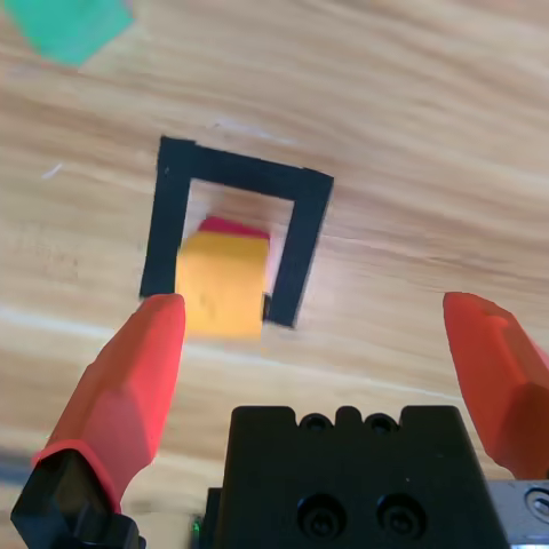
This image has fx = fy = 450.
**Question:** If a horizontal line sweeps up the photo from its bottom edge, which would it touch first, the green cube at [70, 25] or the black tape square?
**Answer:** The black tape square

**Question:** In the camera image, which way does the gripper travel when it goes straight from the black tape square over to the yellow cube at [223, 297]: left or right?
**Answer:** Left

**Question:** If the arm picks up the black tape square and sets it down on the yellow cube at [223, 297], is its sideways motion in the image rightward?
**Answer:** No

